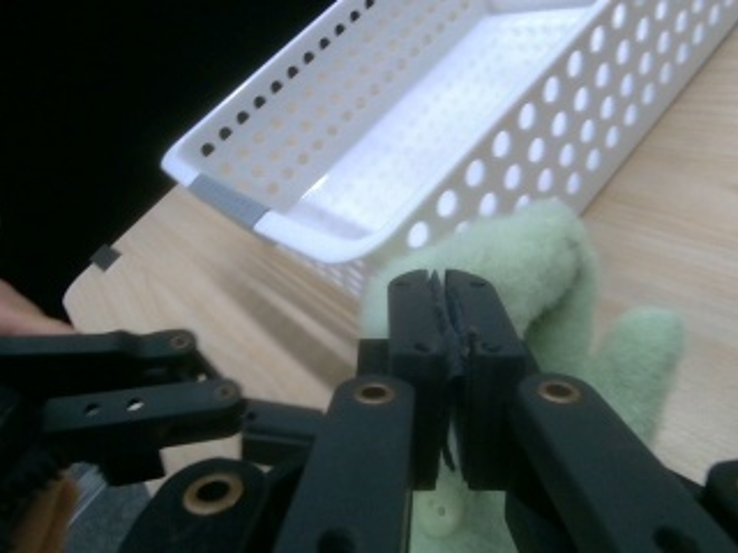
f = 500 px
[request] What is the depth value of point (319,434)? I need it in centimetres.
[reply] 6.1
[request] How long would a straight line from point (190,312) to point (395,160) be? I need it in centimetres.
[reply] 17.0
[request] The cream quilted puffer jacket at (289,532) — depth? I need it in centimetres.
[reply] Not visible.
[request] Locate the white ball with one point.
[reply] No white ball in this image.
[request] Locate the perforated basket and estimate the distance from the camera (centimetres).
[reply] (455,104), 33.9 centimetres
